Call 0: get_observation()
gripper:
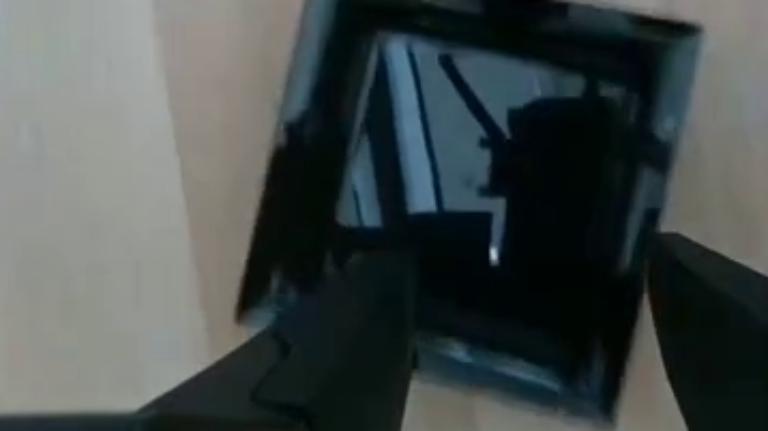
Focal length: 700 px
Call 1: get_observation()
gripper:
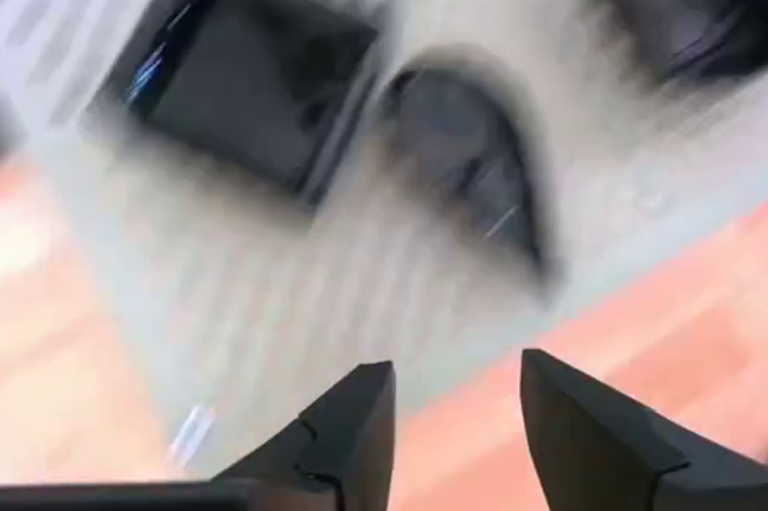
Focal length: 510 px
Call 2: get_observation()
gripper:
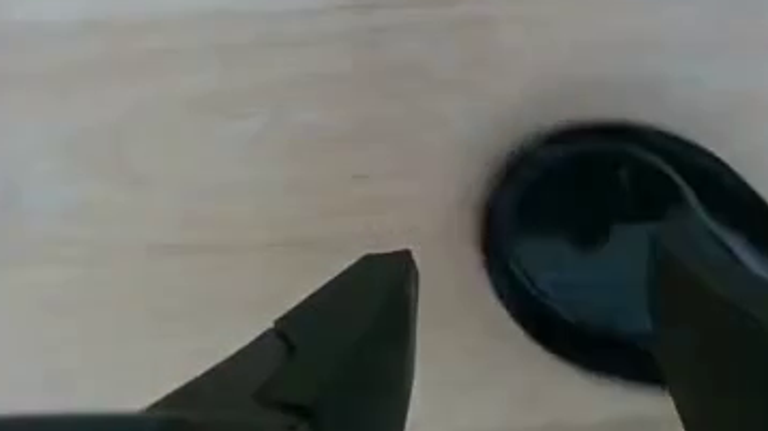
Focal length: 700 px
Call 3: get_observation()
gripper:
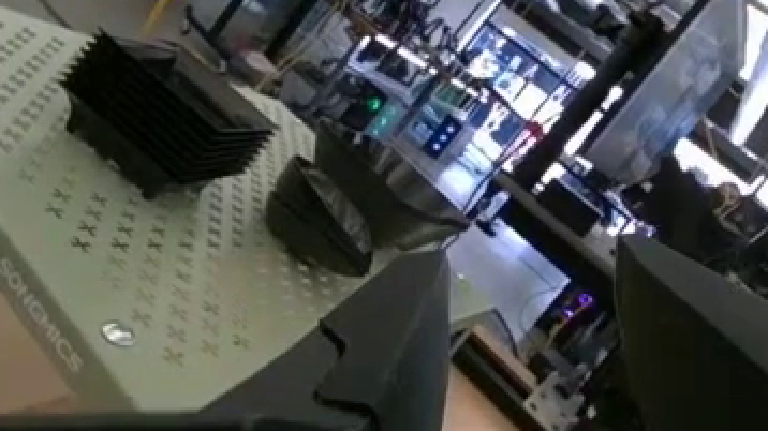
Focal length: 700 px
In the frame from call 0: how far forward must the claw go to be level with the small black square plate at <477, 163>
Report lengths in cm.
1.2 centimetres
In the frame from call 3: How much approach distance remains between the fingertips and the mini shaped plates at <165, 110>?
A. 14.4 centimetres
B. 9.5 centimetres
A
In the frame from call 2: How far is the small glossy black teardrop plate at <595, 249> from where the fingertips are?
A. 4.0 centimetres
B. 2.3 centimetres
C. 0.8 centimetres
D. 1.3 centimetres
A
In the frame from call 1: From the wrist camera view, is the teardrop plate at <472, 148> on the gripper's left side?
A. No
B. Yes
A
